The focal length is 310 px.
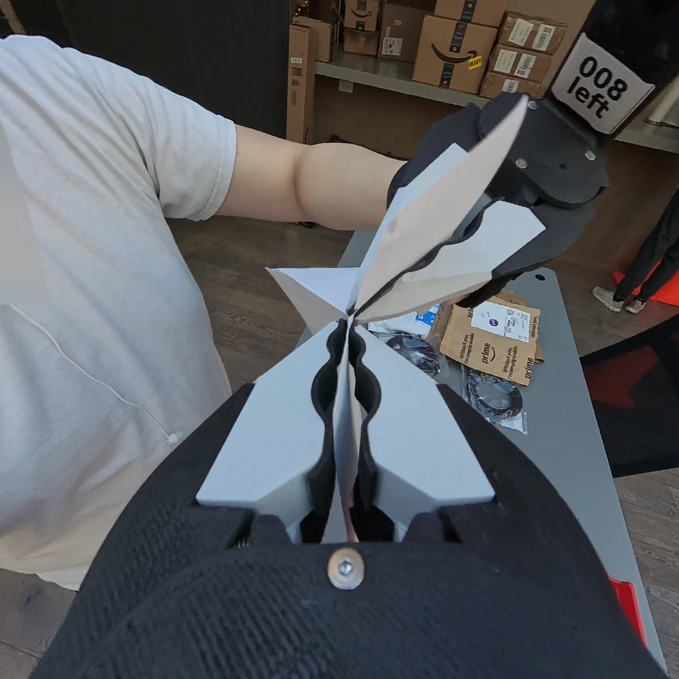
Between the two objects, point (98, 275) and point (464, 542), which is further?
point (98, 275)

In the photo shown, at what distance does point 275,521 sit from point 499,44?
9.305 ft

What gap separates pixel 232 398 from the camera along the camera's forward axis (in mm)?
91

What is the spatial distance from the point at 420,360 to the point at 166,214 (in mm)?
577

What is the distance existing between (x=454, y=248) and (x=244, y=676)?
0.14 m

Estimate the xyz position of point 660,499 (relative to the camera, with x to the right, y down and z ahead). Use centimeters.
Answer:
(160.8, 80.6, 146.2)

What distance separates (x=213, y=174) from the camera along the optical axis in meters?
0.37

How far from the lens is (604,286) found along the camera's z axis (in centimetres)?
269.5

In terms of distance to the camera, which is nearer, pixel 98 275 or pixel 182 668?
pixel 182 668

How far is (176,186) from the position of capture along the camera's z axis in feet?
1.20

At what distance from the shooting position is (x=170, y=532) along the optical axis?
5.9cm

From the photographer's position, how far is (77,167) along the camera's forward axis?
0.29m

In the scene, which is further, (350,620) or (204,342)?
(204,342)

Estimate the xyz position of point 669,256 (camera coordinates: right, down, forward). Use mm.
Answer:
(2382, -592, 2175)

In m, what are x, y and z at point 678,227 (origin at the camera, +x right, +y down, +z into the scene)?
(2.213, -0.725, 1.976)

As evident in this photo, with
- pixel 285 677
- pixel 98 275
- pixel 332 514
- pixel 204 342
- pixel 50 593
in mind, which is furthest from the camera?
pixel 50 593

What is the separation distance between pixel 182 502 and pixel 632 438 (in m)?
1.04

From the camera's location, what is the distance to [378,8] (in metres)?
2.46

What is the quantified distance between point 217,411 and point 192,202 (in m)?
0.38

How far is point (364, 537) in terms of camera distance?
0.424 ft

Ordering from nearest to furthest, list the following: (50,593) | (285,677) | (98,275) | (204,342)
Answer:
1. (285,677)
2. (98,275)
3. (204,342)
4. (50,593)

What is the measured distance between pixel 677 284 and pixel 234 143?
3690 millimetres

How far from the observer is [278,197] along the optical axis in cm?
40.5
